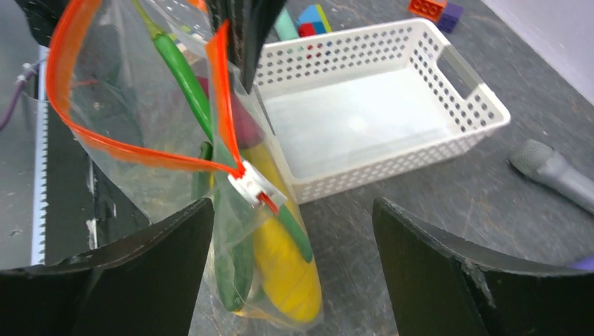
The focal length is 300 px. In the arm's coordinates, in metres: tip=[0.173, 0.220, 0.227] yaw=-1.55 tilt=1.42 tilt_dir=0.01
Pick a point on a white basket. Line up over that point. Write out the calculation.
White basket: pixel (372, 118)
Where the gripper would land: (285, 250)
Error right in the image: about 0.132 m
Error up in the image: about 0.235 m
Image right, in the arm's axes = (cos(yaw), sin(yaw)) = (cos(-1.55), sin(-1.55)) = (0.021, -1.000)
Image up, in the arm's axes = (-sin(yaw), cos(yaw)) = (1.000, 0.021)
Move = error right * image right + error up * image up = 0.132 * (0.021, -1.000) + 0.235 * (1.000, 0.021) = (0.238, -0.127) m
New position = tip + move = (0.173, 0.220) + (0.238, -0.127) = (0.411, 0.093) m
Length of the move = sqrt(0.238^2 + (-0.127)^2) = 0.270 m
Lined up before the move (within 0.02 m)? 0.270 >= 0.02, so no
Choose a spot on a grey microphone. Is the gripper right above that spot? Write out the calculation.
Grey microphone: pixel (535, 159)
Where the gripper would land: (285, 250)
Error right in the image: about 0.328 m
Error up in the image: about 0.148 m
Image right, in the arm's axes = (cos(yaw), sin(yaw)) = (cos(-1.55), sin(-1.55)) = (0.021, -1.000)
Image up, in the arm's axes = (-sin(yaw), cos(yaw)) = (1.000, 0.021)
Move = error right * image right + error up * image up = 0.328 * (0.021, -1.000) + 0.148 * (1.000, 0.021) = (0.155, -0.325) m
New position = tip + move = (0.173, 0.220) + (0.155, -0.325) = (0.328, -0.105) m
Length of the move = sqrt(0.155^2 + (-0.325)^2) = 0.360 m
Lined up (within 0.02 m)? 0.360 >= 0.02, so no
